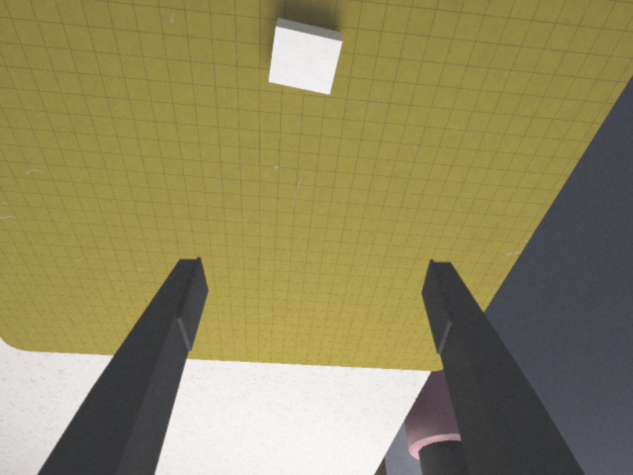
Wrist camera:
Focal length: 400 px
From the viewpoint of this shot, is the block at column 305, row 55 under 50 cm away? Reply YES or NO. YES.
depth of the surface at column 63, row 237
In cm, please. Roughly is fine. About 28 cm.
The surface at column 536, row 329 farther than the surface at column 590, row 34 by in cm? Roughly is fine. About 166 cm.
